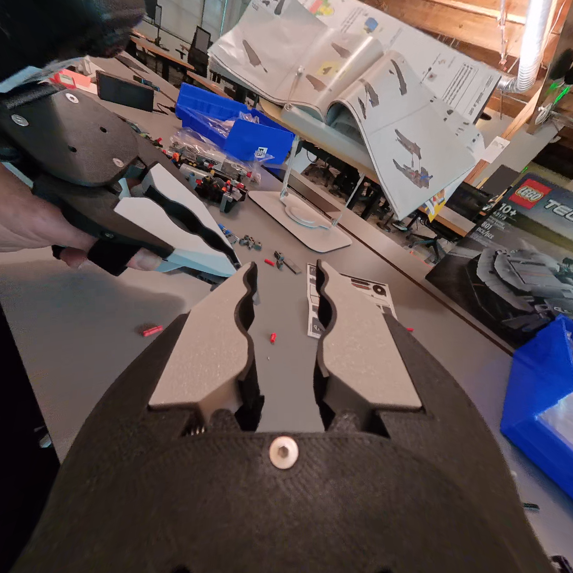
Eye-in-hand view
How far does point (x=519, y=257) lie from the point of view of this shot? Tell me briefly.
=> The camera depth at point (x=519, y=257) is 18 inches.
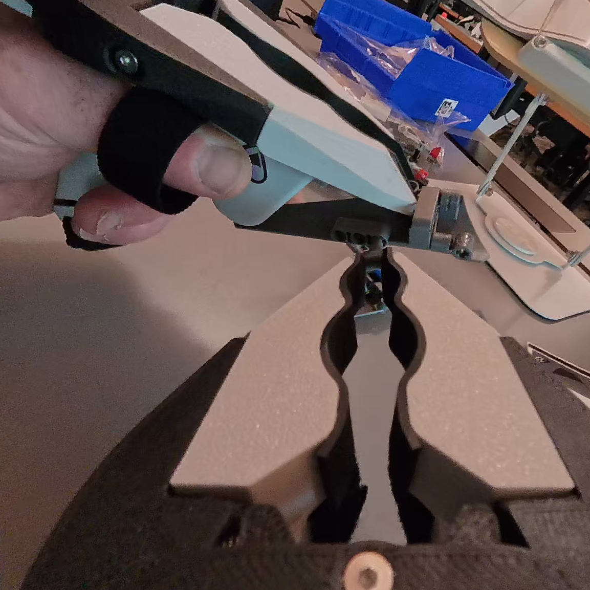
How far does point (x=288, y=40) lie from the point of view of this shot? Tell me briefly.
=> The camera depth at point (x=288, y=40) is 7 inches.
